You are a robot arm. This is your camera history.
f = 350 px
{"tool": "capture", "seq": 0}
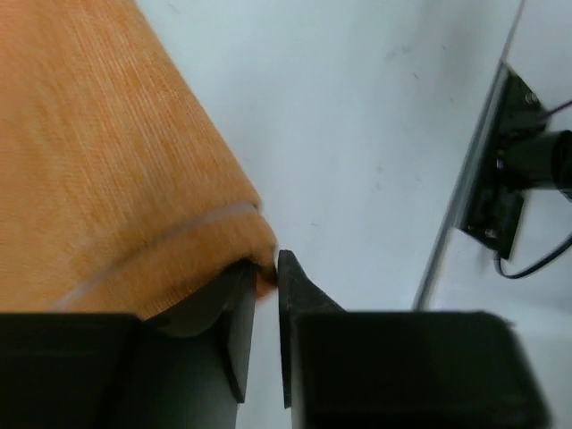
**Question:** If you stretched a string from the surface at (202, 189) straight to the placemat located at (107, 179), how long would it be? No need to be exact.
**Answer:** 2 inches

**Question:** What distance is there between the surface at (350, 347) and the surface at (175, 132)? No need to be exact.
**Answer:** 6 inches

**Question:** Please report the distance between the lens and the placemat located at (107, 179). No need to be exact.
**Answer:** 6 inches

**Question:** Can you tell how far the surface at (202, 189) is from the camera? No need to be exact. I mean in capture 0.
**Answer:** 6 inches

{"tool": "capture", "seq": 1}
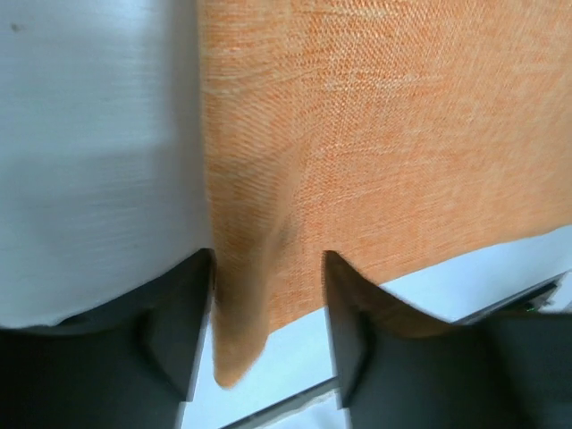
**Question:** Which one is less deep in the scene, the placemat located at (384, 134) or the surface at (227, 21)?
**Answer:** The surface at (227, 21)

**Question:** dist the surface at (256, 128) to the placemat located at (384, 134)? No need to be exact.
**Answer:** 3 inches

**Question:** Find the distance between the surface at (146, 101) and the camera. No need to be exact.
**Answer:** 5 inches

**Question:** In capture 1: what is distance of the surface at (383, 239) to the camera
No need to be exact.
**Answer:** 9 inches

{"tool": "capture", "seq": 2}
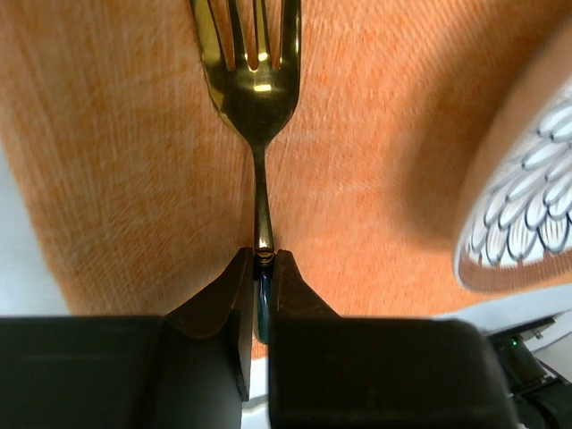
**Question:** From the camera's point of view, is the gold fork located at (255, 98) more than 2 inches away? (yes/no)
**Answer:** Yes

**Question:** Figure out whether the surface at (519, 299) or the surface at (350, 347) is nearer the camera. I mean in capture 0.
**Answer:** The surface at (350, 347)

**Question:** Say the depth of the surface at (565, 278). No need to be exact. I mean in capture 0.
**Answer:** 20 inches

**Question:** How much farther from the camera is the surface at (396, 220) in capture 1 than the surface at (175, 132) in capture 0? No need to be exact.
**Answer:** 2 inches

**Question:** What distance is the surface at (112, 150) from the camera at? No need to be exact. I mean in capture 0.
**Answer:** 6 inches

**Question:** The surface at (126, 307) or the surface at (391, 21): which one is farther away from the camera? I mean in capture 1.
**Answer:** The surface at (391, 21)

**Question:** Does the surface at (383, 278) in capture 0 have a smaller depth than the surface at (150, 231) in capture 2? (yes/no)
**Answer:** No

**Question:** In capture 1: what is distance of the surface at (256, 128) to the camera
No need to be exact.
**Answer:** 5 inches

